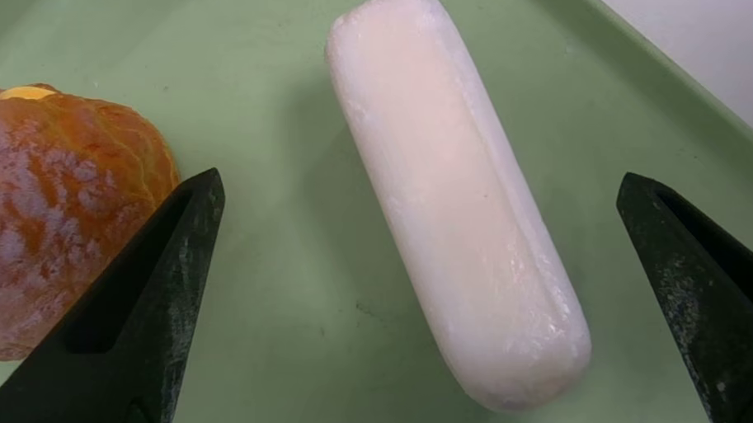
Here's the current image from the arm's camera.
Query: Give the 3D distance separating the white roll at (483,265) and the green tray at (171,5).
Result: Around 0.139 meters
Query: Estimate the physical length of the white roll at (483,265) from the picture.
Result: Around 0.082 meters
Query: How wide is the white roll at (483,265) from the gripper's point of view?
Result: Around 0.027 meters
